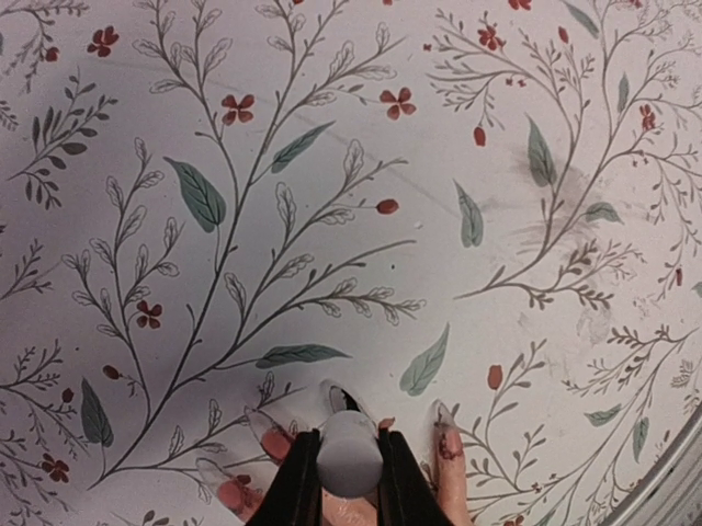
[request] Give an estimate of the distance between the point at (x=644, y=389) and the point at (x=94, y=450). (in centimeters) Answer in a sentence.
[reply] The direct distance between the point at (x=644, y=389) and the point at (x=94, y=450) works out to 28.4 cm.
[request] Give an estimate of the distance between the point at (x=317, y=57) and the point at (x=163, y=511). (in centimeters) Answer in a sentence.
[reply] The direct distance between the point at (x=317, y=57) and the point at (x=163, y=511) works out to 21.2 cm.
[request] Give an estimate of the distance between the point at (x=624, y=436) and the point at (x=369, y=34). (in centimeters) Answer in a sentence.
[reply] The direct distance between the point at (x=624, y=436) and the point at (x=369, y=34) works out to 24.4 cm.
